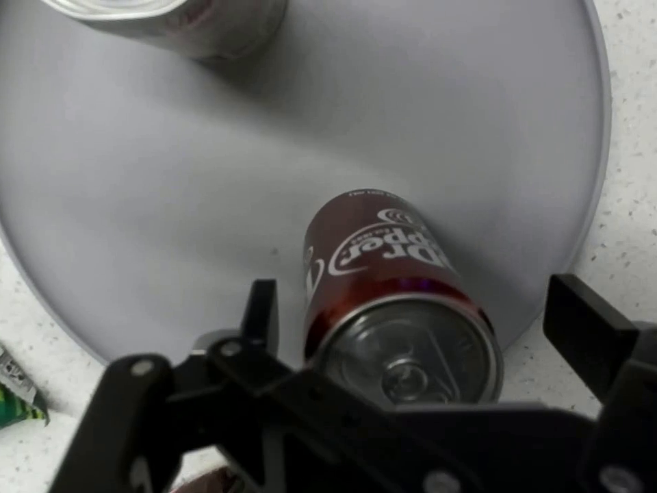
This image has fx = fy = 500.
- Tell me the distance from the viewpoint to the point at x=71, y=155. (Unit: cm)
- 22 centimetres
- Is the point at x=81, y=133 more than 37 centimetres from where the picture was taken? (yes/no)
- No
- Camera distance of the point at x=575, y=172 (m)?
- 0.23 metres
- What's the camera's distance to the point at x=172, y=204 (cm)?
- 23 centimetres
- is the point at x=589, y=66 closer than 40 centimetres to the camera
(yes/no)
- Yes
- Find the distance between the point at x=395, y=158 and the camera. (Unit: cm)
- 23 centimetres
